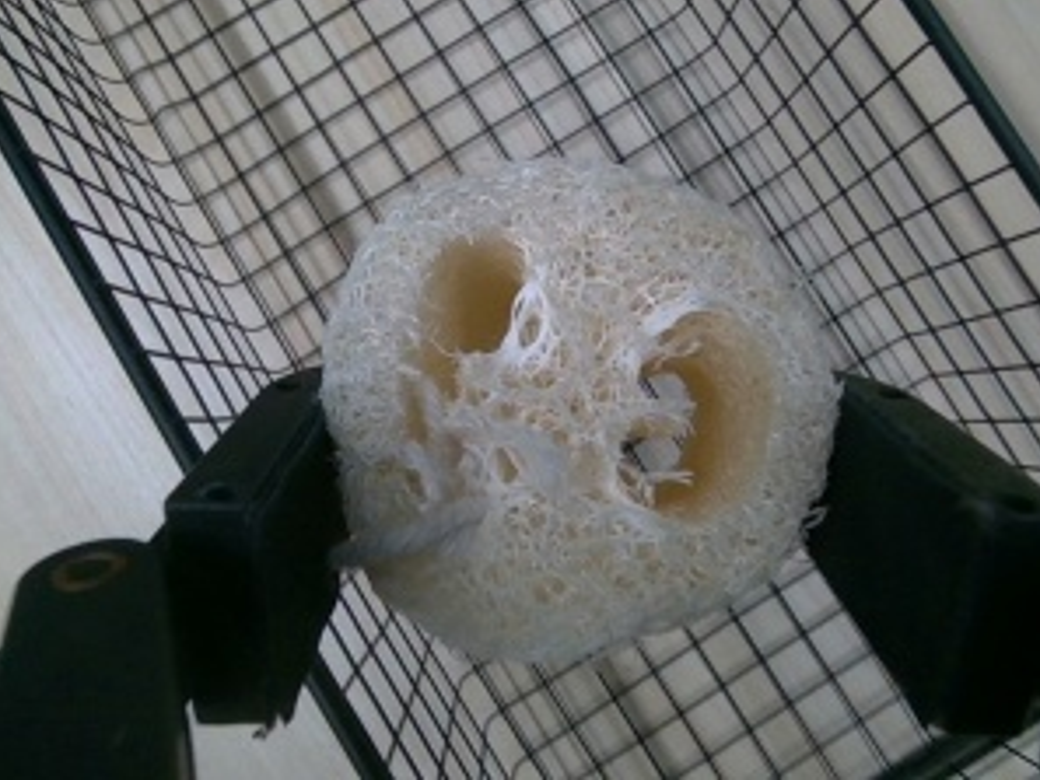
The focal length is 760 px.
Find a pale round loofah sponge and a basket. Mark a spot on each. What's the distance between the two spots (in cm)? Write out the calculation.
Pale round loofah sponge: at (583, 390), depth ≈ 7.3 cm
Basket: at (222, 85), depth ≈ 20.8 cm
Offset across the image ≈ 11.5 cm
Depth offset = 20.8 - 7.3 = 13.5 cm
Total distance = √(offset across the image² + depth offset²) = √(11.5² + 13.5²) = 17.7 cm
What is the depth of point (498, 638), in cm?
7.4
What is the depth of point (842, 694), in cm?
19.6
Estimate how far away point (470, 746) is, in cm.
19.6
